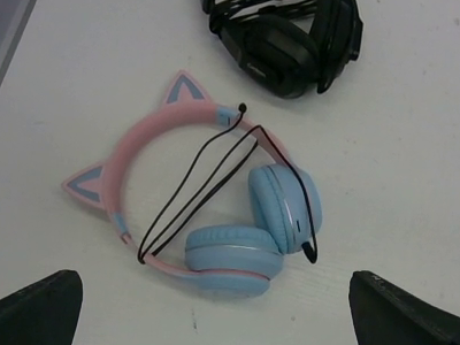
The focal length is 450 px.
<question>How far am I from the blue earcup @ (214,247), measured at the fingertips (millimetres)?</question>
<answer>That's about 231mm.</answer>
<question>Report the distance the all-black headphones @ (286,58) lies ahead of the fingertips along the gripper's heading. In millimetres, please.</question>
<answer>The all-black headphones @ (286,58) is 315mm ahead.</answer>
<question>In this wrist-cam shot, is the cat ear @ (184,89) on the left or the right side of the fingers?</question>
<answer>The cat ear @ (184,89)? left.</answer>
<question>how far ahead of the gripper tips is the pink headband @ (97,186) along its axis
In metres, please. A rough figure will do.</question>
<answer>0.22m in the pointing direction.</answer>
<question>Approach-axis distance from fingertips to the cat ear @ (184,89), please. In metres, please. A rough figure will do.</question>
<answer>Roughly 0.33m ahead of the tips.</answer>
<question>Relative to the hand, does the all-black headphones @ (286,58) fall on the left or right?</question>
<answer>I'd say right.</answer>
